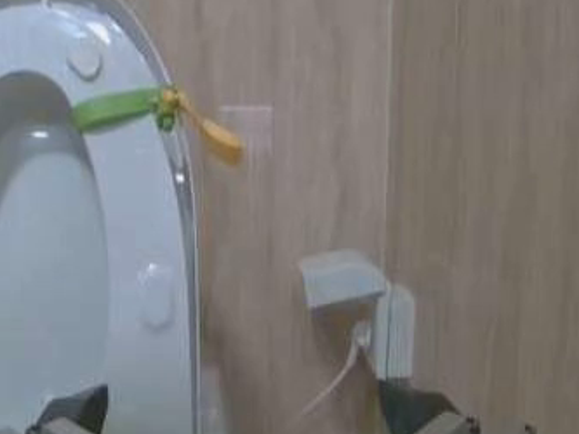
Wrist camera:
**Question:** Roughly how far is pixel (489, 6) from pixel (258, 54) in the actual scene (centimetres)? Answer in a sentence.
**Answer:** They're about 39.0 centimetres apart.

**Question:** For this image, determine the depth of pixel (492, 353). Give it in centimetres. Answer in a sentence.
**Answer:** It's about 59.5 centimetres away.

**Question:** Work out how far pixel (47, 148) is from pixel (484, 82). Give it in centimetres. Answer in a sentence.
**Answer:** It comes to 48.3 centimetres.

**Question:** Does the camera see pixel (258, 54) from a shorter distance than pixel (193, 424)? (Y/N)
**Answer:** N

